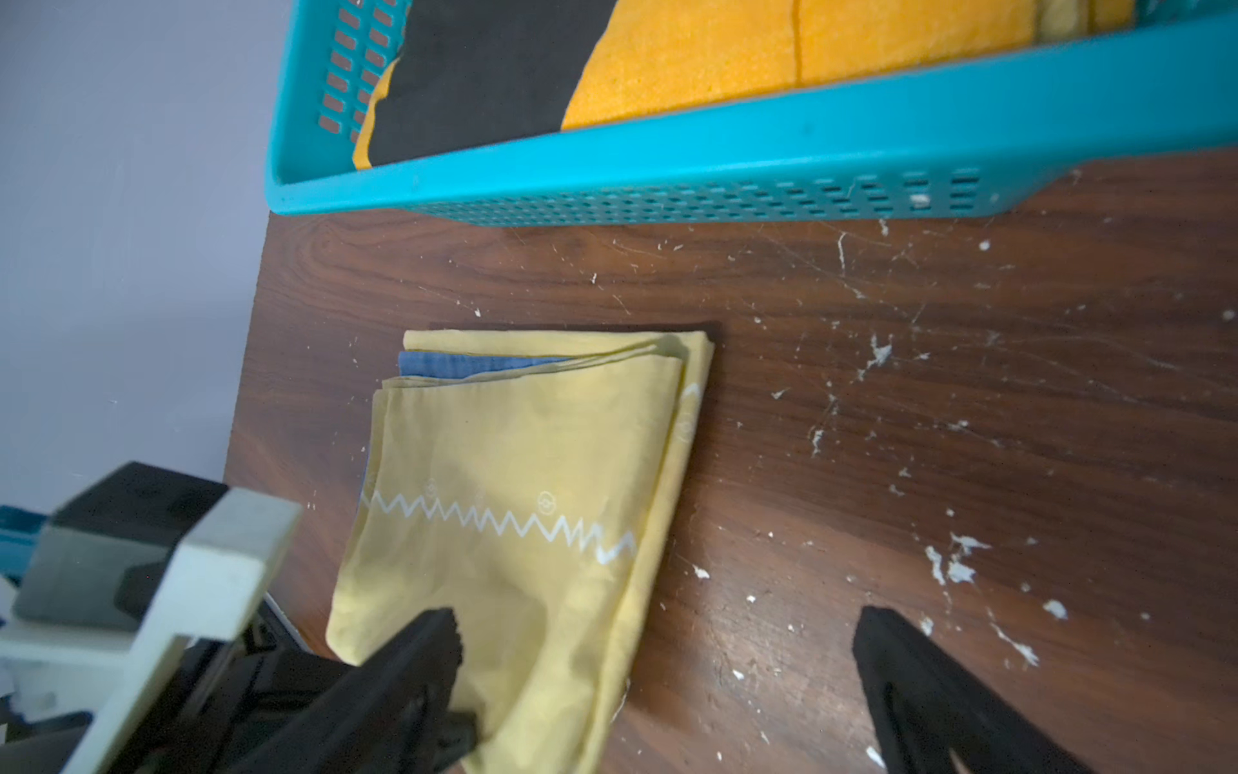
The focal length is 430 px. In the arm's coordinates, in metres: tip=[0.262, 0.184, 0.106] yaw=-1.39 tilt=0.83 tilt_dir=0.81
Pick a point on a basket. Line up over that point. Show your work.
Basket: at (736, 148)
Where the gripper would land: (759, 561)
Error right in the picture ≈ 0.032 m (measured parallel to the ground, though from here the point appears left of the landing spot)
Error up in the picture ≈ 0.091 m
Picture right, in the arm's axes = (cos(yaw), sin(yaw)) = (cos(-1.39), sin(-1.39)) = (0.180, -0.984)
Picture up, in the arm's axes = (-sin(yaw), cos(yaw)) = (0.984, 0.180)
Move = error right * picture right + error up * picture up = 0.032 * (0.180, -0.984) + 0.091 * (0.984, 0.180) = (0.095, -0.015) m
Target = tip + move = (0.262, 0.184) + (0.095, -0.015) = (0.357, 0.169) m
Distance to move = sqrt(0.095^2 + (-0.015)^2) = 0.096 m
Lined up before the move (within 0.02 m)? 0.096 >= 0.02, so no
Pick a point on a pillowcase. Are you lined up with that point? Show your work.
Pillowcase: at (523, 456)
Where the gripper would land: (759, 561)
Error right in the picture ≈ -0.119 m
Error up in the picture ≈ 0.040 m
Picture right, in the arm's axes = (cos(yaw), sin(yaw)) = (cos(-1.39), sin(-1.39)) = (0.180, -0.984)
Picture up, in the arm's axes = (-sin(yaw), cos(yaw)) = (0.984, 0.180)
Move = error right * picture right + error up * picture up = -0.119 * (0.180, -0.984) + 0.040 * (0.984, 0.180) = (0.018, 0.124) m
Target = tip + move = (0.262, 0.184) + (0.018, 0.124) = (0.280, 0.308) m
Distance to move = sqrt(0.018^2 + 0.124^2) = 0.125 m
Lined up (within 0.02 m)? 0.125 >= 0.02, so no
